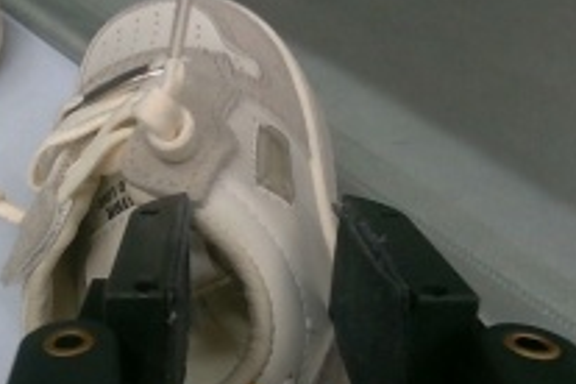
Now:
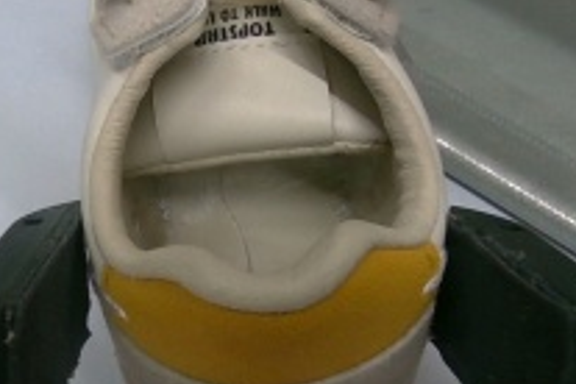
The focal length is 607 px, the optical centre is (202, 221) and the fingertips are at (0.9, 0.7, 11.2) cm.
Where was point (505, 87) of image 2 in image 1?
[467, 220]
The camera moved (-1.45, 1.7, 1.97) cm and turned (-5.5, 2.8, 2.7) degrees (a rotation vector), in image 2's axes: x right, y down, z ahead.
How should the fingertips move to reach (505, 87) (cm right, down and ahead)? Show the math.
In image 1: (467, 220)
Lens distortion: small
With the camera's turn undone = (467, 220) rotated by (5.5, -2.8, -2.7) degrees = (432, 151)
Disparity in x = 432 - 505 = -73 px
Pixels from centre = 432 - 202 = 230 px
Depth = (focal length * move right - pixels from centre * move ahead) / disparity = (607 * (-1.45) - 230 * 1.97) / (-73) = (-880.15 - 453.1) / (-73) = -1333.25 / (-73) = 18.3 cm
Right of the camera = (x - centre x) * depth / focal length = (505 - 202) * 18.3 / 607 = 9.1 cm
Down from the camera = (y - centre y) * depth / focal length = (87 - 221) * 18.3 / 607 = -4.0 cm
From the fingertips = (right, down, depth) - fingertips = (9.1, -4.0, 18.3) - (0.9, 0.7, 11.2) = (8.2, -4.7, 7.1) cm
Would the fingertips close on that exact spot? no
